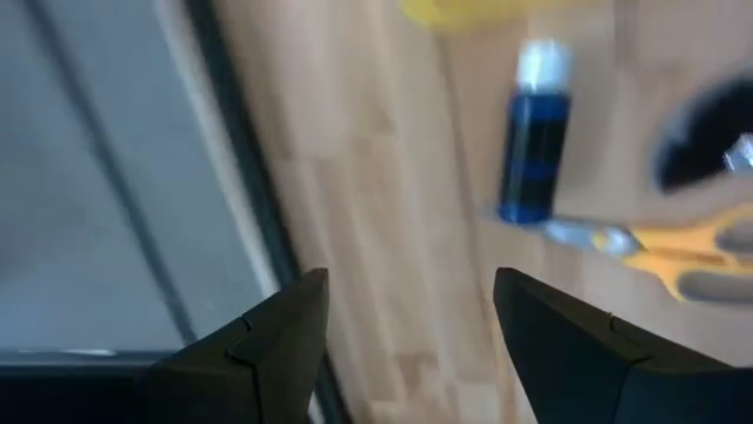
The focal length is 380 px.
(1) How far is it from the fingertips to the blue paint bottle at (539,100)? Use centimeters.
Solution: Approximately 14.7 centimeters
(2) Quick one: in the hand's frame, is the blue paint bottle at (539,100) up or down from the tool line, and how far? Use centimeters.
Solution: Up 4.4 centimeters
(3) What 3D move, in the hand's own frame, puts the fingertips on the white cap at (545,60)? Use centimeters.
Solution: Right 8.0 centimeters, up 6.4 centimeters, forward 12.8 centimeters
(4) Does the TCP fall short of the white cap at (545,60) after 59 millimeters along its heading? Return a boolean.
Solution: True
